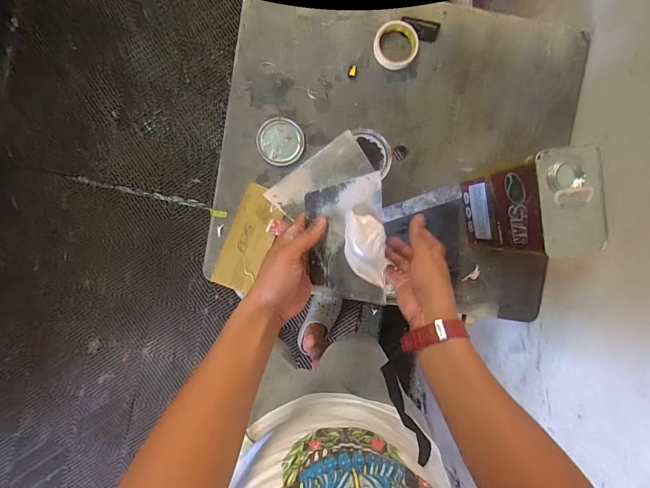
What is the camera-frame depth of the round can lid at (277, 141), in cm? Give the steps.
Opposite edges: (280, 117), (280, 167)
True size across the line of sight ~ 10.8 cm
Apparent size = 167 - 117 = 50 px
Focal length ~ 330 px
Depth = focal length * true size / apparent size = 330 * 10.8 / 50 = 71.3 cm
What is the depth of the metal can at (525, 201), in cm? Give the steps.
Opposite edges: (462, 197), (604, 197)
True size across the line of sight ~ 27.2 cm
Apparent size = 604 - 462 = 142 px
Depth = focal length * true size / apparent size = 330 * 27.2 / 142 = 63.2 cm
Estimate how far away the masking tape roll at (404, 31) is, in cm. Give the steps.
Opposite edges: (396, 20), (396, 70)
True size across the line of sight ~ 10.9 cm
Apparent size = 70 - 20 = 50 px
Depth = focal length * true size / apparent size = 330 * 10.9 / 50 = 71.9 cm
